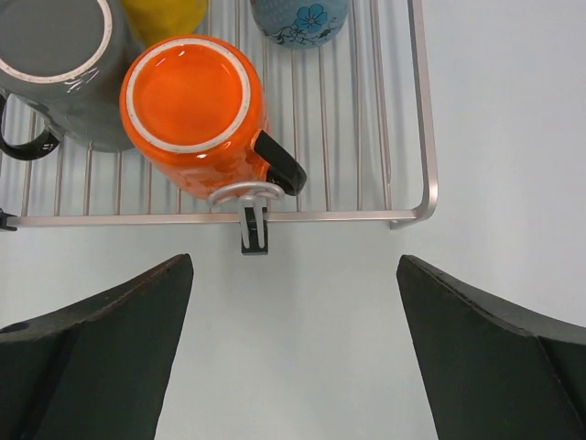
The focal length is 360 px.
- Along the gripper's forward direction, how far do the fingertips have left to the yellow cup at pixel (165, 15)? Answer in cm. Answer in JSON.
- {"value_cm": 20.8}
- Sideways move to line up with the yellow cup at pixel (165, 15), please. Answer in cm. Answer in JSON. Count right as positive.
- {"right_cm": -9.5}
